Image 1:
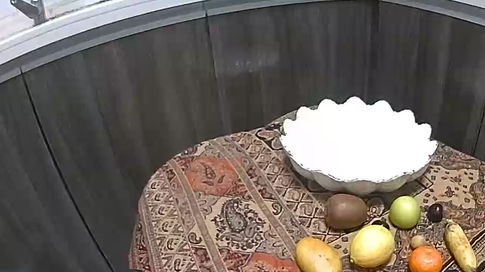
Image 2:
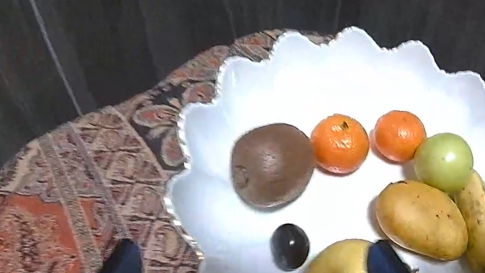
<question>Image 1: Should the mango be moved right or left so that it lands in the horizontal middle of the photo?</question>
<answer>Left.</answer>
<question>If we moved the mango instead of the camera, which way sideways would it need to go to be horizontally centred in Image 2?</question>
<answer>Left.</answer>
